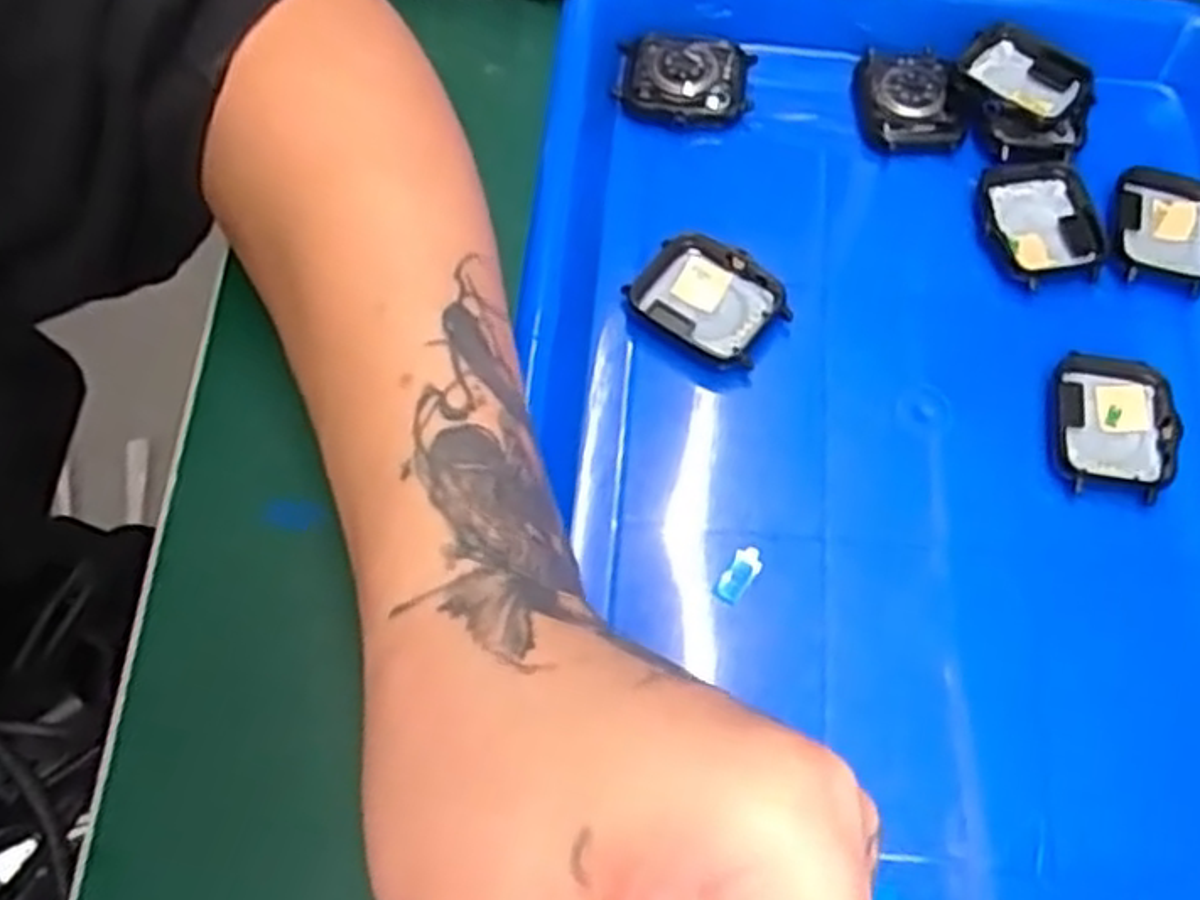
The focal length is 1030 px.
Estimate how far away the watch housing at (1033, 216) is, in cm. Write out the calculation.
Opposite edges: (982, 223), (1100, 224)
True size ≈ 4.0 cm
Apparent size = √((1100 − 982)² + (224 − 223)²) = 118 px
Depth = focal length × true size ÷ apparent size = 1030 × 4.0 ÷ 118 = 34.9 cm
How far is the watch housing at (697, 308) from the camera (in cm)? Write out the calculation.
Opposite edges: (653, 256), (758, 344)
True size ≈ 4.4 cm
Apparent size = √((758 − 653)² + (344 − 256)²) = 137 px
Depth = focal length × true size ÷ apparent size = 1030 × 4.4 ÷ 137 = 33.1 cm
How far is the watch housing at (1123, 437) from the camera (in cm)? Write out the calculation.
Opposite edges: (1115, 360), (1115, 490)
True size ≈ 4.1 cm
Apparent size = 490 − 360 = 130 px
Depth = focal length × true size ÷ apparent size = 1030 × 4.1 ÷ 130 = 32.5 cm
